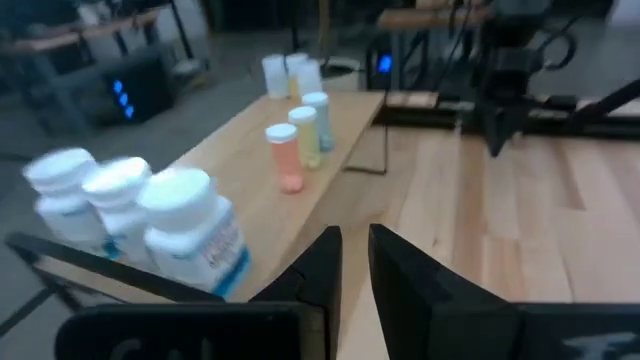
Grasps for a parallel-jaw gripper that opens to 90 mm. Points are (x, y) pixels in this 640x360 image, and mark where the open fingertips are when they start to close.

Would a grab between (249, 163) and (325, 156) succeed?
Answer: Yes

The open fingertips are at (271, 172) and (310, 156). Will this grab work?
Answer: Yes

